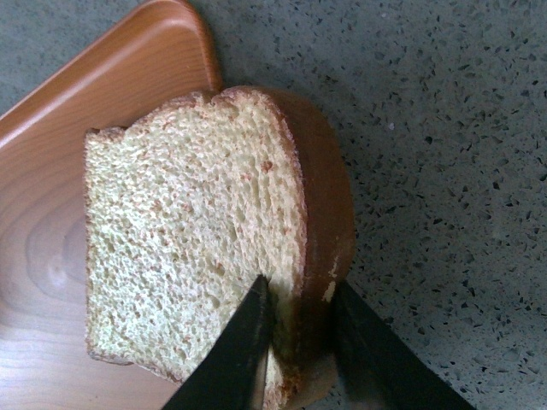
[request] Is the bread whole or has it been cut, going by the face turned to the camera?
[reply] Cut, with the crumb showing
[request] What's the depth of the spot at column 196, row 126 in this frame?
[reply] 11.4 centimetres.
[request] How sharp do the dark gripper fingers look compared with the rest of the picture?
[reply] Blurry and out of focus
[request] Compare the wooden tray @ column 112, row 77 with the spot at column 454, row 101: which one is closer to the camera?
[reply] The spot at column 454, row 101.
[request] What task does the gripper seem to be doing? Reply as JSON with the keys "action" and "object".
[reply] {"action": "grasping", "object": "bread"}
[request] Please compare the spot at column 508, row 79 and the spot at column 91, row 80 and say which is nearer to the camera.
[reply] The spot at column 508, row 79.
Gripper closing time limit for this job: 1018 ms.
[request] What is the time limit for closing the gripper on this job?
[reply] The gripper closing time limit is 1018 ms.
